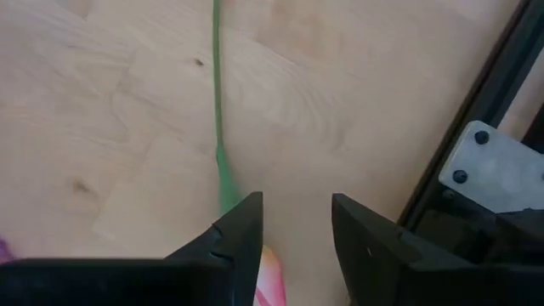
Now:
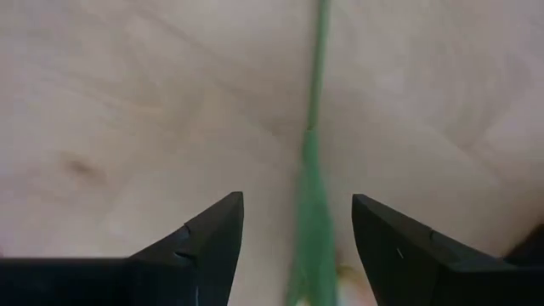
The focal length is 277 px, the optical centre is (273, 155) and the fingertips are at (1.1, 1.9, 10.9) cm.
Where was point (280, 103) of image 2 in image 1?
[200, 132]
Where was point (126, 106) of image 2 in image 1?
[109, 143]
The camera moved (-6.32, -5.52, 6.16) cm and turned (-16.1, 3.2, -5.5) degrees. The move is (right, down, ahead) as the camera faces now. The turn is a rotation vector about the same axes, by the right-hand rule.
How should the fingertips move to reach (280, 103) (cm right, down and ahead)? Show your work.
Same point in image 1: (200, 132)
Lens distortion: small
Without the rotation = (200, 132) rotated by (16.1, -3.2, 5.5) degrees = (184, 40)
Disparity in x = 184 - 280 = -96 px
Pixels from centre = 184 - 273 = -89 px
Depth = (focal length × move right - pixels from centre × move ahead) / disparity = (277 × (-6.32) - (-89) × 6.16) / (-96) = (-1750.64 - (-548.24)) / (-96) = -1202.4 / (-96) = 12.5 cm
Right of the camera = (x - centre x) × depth / focal length = (280 - 273) × 12.5 / 277 = 0.3 cm
Down from the camera = (y - centre y) × depth / focal length = (103 - 155) × 12.5 / 277 = -2.3 cm
Offset = (right, down, depth) - fingertips = (0.3, -2.3, 12.5) - (1.1, 1.9, 10.9) = (-0.8, -4.2, 1.6) cm
Between the fingers? no
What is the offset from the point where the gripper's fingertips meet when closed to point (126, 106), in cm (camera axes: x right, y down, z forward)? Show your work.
Same point in image 1: (109, 143)
Lens distortion: small
Without the rotation = (109, 143) rotated by (16.1, -3.2, 5.5) degrees = (82, 41)
Disparity in y = 41 - 106 = -65 px
Pixels from centre = 41 - 155 = -114 px
Depth = (focal length × move down - pixels from centre × move ahead) / disparity = (277 × (-5.52) - (-114) × 6.16) / (-65) = (-1529.04 - (-702.24)) / (-65) = -826.8 / (-65) = 12.7 cm
Right of the camera = (x - centre x) × depth / focal length = (126 - 273) × 12.7 / 277 = -6.7 cm
Down from the camera = (y - centre y) × depth / focal length = (106 - 155) × 12.7 / 277 = -2.2 cm
Offset = (right, down, depth) - fingertips = (-6.7, -2.2, 12.7) - (1.1, 1.9, 10.9) = (-7.8, -4.1, 1.8) cm
Between the fingers? no
